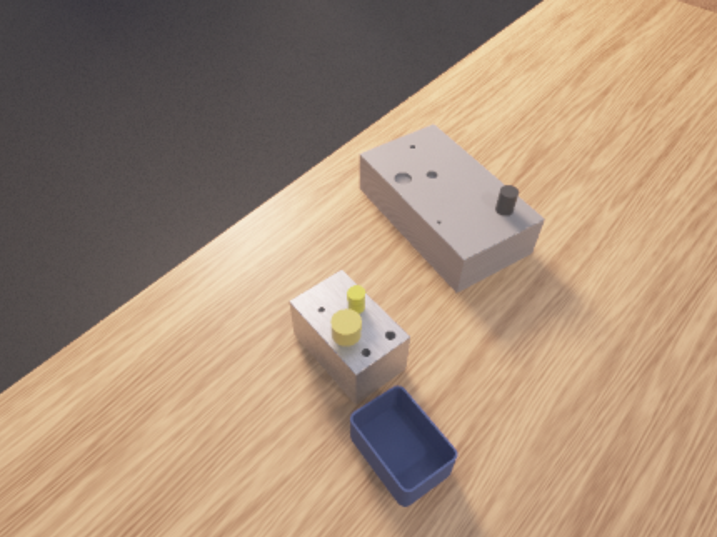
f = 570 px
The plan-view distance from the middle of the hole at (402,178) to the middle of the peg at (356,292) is 175 millimeters.
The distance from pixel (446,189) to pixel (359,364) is 227 millimeters.
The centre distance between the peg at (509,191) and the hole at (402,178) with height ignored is 108 millimeters.
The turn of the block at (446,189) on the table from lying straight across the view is 58°.
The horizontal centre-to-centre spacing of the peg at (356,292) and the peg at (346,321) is 29 millimeters.
